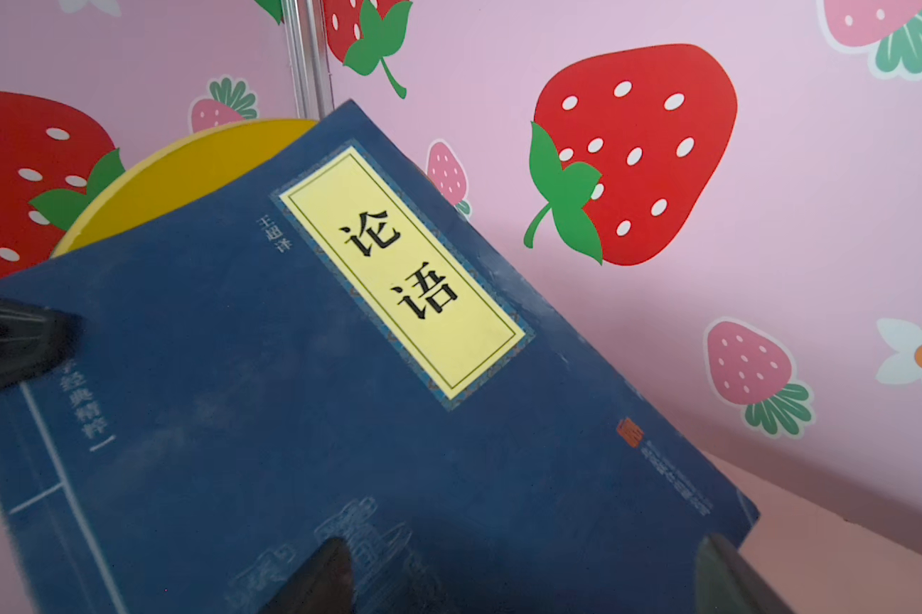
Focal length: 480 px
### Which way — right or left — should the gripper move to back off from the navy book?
right

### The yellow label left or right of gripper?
left

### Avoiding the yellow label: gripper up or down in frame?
down

